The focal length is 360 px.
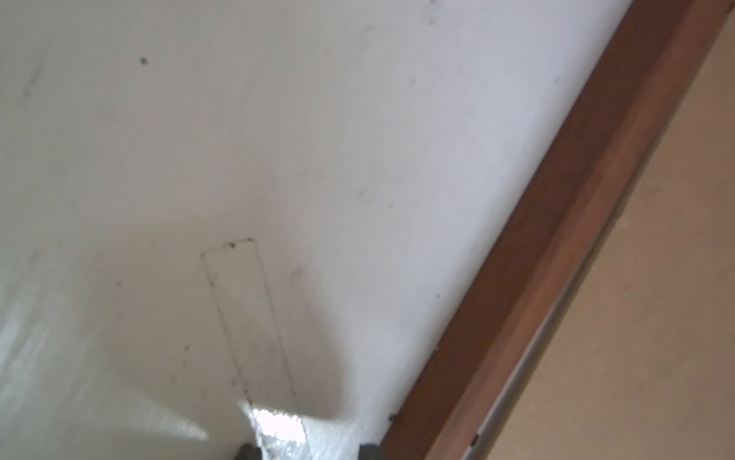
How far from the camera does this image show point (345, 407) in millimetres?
97

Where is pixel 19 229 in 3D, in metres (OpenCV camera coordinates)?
(-0.060, 0.000, 0.053)

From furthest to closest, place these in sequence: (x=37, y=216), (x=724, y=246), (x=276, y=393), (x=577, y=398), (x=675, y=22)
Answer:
(x=724, y=246)
(x=577, y=398)
(x=675, y=22)
(x=276, y=393)
(x=37, y=216)

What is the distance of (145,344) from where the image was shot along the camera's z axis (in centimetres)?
6.7

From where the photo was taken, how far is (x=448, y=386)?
0.348 feet

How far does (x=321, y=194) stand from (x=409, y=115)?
0.027 m

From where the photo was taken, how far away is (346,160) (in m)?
0.082

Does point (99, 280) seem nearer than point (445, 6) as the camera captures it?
Yes

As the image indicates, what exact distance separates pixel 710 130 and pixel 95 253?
0.209 metres

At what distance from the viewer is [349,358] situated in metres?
0.094

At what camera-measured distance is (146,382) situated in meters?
0.068

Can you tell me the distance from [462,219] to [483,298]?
0.025m

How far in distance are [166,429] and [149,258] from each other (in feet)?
0.126

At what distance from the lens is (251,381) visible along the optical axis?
8.1cm

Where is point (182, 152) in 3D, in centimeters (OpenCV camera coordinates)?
(-3.5, -1.4, 6.4)

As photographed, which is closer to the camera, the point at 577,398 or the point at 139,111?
the point at 139,111

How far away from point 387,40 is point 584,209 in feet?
0.261

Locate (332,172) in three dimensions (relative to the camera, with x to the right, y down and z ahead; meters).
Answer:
(-0.009, -0.012, 0.081)

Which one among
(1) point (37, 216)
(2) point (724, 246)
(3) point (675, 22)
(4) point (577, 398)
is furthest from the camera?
(2) point (724, 246)

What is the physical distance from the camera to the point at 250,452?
8.1cm

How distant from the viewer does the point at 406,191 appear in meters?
0.092

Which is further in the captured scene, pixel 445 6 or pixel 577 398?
pixel 577 398

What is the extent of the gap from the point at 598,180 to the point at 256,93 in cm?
10.4
